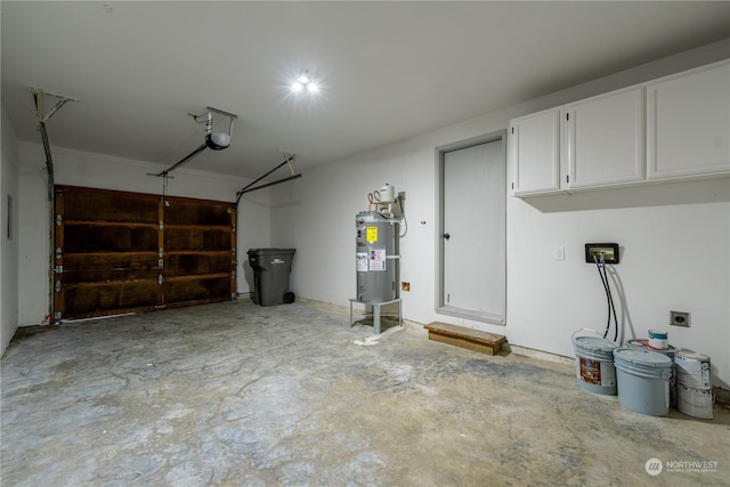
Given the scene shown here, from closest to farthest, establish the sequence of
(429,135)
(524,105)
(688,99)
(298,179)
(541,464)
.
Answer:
(541,464)
(688,99)
(524,105)
(429,135)
(298,179)

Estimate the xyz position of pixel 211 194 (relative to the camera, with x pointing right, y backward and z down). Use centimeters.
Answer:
(-328, -614, -105)

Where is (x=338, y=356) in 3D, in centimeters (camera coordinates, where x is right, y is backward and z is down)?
(-29, -306, 121)

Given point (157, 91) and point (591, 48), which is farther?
point (157, 91)

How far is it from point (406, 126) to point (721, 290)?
3.22 metres

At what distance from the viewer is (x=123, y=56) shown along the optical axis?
2348 millimetres

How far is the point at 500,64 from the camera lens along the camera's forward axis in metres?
2.45

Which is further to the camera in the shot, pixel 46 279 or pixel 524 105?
pixel 46 279

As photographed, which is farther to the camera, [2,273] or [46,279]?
[46,279]

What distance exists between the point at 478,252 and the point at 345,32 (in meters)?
2.71

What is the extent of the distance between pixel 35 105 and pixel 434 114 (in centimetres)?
444

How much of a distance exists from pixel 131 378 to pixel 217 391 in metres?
0.93

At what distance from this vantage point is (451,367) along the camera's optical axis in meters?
2.76

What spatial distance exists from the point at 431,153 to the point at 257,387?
3347 mm

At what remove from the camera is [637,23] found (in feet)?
6.49

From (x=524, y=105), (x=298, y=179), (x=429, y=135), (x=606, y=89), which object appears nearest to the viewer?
(x=606, y=89)

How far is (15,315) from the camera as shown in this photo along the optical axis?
395 centimetres

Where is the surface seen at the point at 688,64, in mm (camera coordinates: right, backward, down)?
(2564, -2275, -1420)

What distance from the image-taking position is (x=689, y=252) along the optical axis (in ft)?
7.33

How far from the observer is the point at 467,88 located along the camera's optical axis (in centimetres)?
282

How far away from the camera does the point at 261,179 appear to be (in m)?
6.34

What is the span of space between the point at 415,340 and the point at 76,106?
473 centimetres

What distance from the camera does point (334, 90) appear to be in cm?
285
